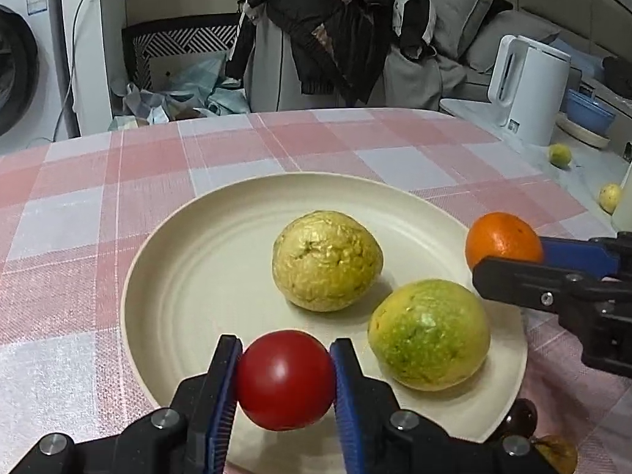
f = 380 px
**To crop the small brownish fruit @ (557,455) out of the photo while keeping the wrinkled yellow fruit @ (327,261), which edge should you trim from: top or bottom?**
bottom

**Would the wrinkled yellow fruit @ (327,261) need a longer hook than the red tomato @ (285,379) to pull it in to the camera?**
yes

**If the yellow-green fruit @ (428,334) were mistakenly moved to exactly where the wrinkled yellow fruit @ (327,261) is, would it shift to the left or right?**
left

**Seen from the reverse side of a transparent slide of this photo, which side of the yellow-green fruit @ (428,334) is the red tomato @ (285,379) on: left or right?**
right

